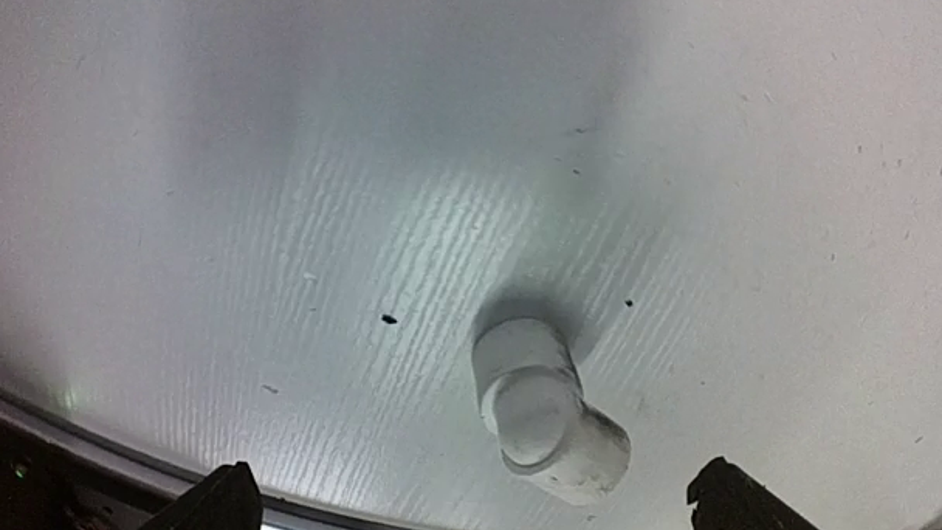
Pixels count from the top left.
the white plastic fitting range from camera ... 0.151 m
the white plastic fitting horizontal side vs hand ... right
